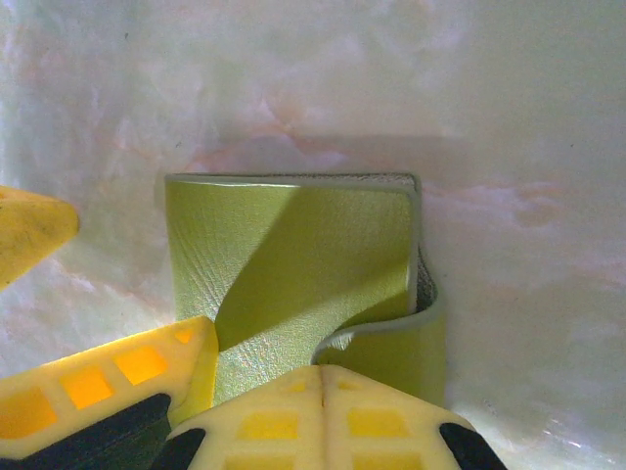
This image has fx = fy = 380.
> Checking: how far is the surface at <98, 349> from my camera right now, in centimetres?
~8.5 centimeters.
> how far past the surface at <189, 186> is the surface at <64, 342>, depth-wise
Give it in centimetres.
~8.5 centimeters.
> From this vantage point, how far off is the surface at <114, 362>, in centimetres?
~8.3 centimeters.
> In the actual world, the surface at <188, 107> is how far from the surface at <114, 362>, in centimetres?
~8.1 centimeters.
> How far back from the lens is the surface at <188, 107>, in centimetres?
~12.4 centimeters.
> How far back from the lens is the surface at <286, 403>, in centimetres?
~7.2 centimeters.
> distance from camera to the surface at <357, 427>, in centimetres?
~7.0 centimeters.
